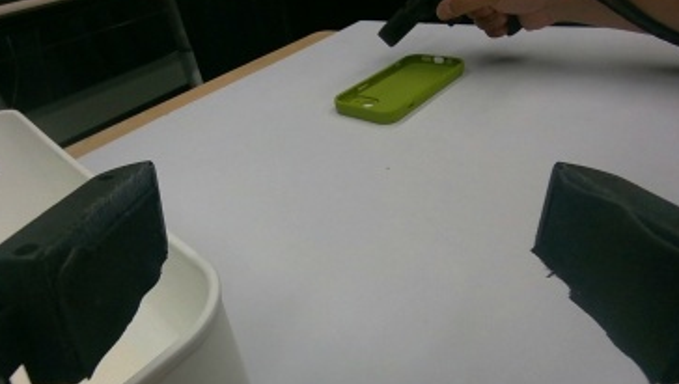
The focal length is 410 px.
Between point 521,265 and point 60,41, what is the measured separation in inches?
74.89

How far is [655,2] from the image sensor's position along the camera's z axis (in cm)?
35.3

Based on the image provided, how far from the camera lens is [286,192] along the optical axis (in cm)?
31.4

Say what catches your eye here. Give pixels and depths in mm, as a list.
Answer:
- case [400,86]: 450 mm

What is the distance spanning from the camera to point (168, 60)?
5.901 feet

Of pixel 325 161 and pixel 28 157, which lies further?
pixel 325 161

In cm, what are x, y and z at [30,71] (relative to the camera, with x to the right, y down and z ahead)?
(-119.8, -46.8, 151.4)

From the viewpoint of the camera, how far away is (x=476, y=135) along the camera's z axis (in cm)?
35.3

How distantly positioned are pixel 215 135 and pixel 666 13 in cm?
42.1

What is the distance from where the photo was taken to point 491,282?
0.22m

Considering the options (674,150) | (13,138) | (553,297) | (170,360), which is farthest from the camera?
(674,150)

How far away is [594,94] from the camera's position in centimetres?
39.0

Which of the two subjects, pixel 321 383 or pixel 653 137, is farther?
pixel 653 137

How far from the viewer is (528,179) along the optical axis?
0.958 feet

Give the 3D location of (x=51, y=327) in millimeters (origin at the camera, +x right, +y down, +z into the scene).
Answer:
(-44, 20, 59)

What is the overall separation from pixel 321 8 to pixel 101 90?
0.95 metres

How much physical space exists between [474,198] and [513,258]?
0.193ft

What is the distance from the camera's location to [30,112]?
1471 millimetres
